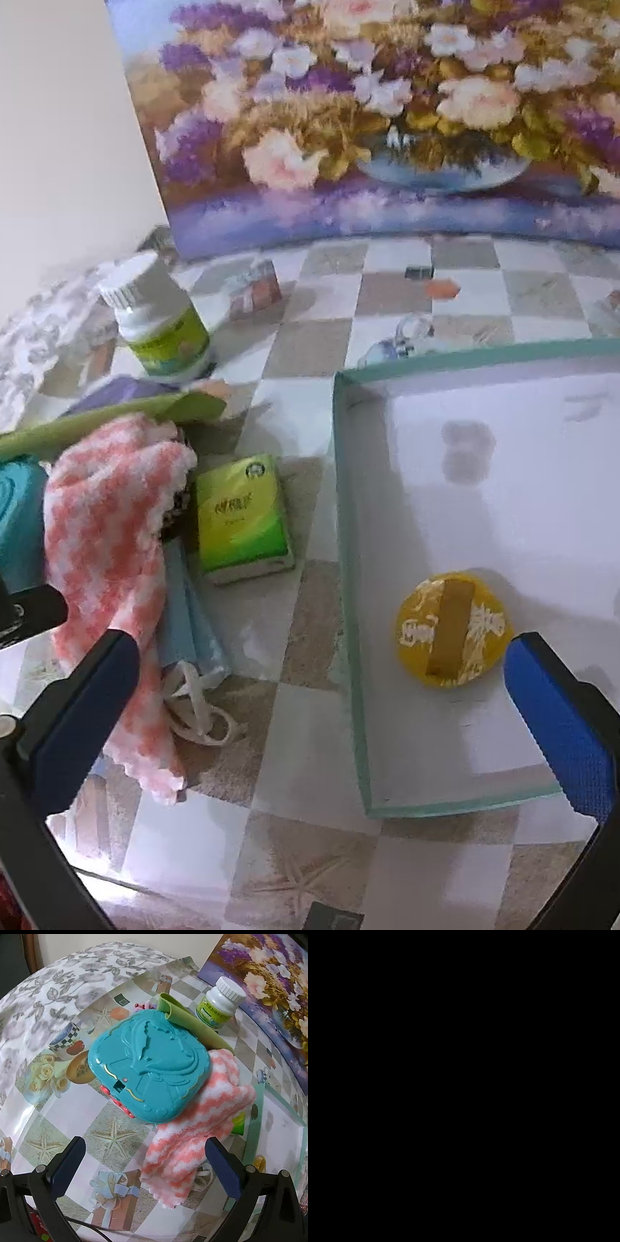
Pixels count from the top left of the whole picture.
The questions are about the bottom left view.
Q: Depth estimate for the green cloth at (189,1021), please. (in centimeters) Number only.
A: 10.9
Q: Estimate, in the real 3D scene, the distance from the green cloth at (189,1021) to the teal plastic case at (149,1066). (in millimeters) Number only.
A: 54
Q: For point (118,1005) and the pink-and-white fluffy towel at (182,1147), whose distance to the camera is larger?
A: point (118,1005)
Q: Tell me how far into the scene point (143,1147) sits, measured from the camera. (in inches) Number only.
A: 6.4
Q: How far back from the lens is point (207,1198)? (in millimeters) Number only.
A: 156
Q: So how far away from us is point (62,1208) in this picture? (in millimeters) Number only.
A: 105
